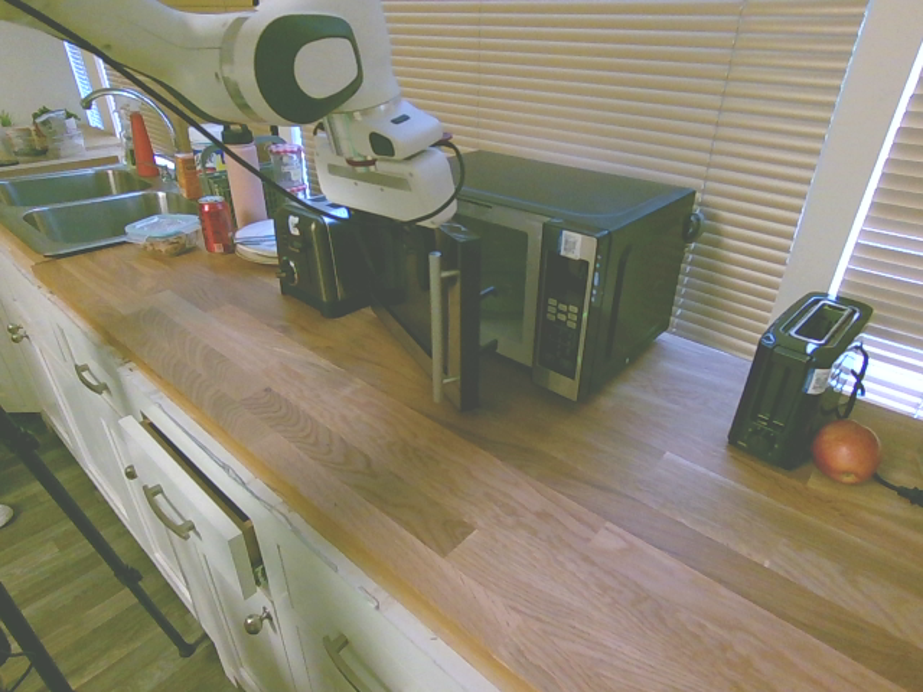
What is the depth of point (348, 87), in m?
0.511
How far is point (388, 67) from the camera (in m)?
0.566
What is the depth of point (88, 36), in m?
0.448
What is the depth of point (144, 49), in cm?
48.6
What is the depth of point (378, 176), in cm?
62.4
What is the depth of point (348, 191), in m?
0.672
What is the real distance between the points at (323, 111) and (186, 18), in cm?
15.0
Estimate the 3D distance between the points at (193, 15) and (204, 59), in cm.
5.5
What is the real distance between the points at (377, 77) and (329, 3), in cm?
7.7
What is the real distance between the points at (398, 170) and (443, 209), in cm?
6.1
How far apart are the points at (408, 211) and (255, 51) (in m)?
0.213
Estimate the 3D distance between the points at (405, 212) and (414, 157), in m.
0.069
